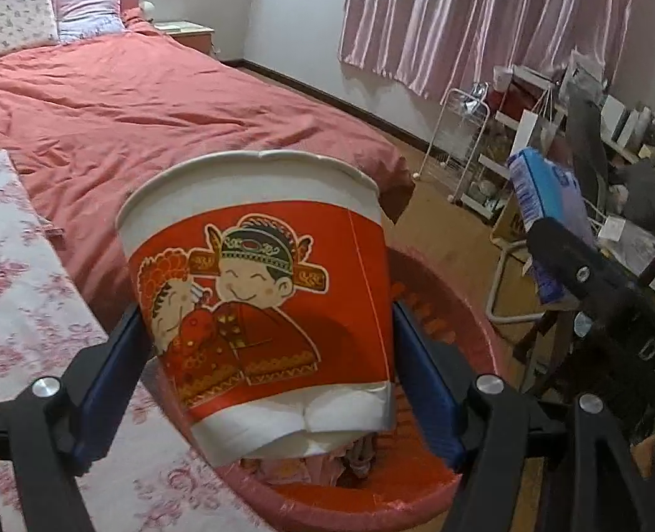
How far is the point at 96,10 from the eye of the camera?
148.3cm

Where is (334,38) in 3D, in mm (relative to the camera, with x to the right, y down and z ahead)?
(92, -1593, 2367)

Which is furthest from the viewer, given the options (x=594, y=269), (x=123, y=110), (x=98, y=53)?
(x=98, y=53)

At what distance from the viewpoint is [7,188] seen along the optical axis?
27.8 cm

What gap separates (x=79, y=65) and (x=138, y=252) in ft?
5.62

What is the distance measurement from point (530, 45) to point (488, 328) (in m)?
2.03

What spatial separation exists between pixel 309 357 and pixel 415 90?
7.824ft

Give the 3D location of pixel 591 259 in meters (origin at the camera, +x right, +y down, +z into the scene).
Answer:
(0.099, 0.001, 0.119)

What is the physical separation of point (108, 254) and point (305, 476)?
1.543ft

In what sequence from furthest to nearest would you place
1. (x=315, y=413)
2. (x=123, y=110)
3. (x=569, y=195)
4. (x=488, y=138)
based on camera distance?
(x=488, y=138) > (x=123, y=110) > (x=569, y=195) > (x=315, y=413)

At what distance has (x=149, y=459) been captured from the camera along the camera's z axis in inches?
6.82

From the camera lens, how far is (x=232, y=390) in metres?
0.09

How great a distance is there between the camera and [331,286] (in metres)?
0.10

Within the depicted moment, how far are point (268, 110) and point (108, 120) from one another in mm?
512

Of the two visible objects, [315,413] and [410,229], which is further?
[410,229]

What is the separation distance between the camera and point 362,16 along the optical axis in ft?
6.96

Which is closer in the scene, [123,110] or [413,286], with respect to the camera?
[413,286]

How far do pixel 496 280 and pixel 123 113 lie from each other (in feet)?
5.09

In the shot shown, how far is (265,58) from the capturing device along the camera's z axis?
276.0 centimetres

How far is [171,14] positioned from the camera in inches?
82.03

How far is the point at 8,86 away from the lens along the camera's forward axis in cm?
94.8

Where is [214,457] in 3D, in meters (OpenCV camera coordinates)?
(-0.026, 0.049, 0.085)
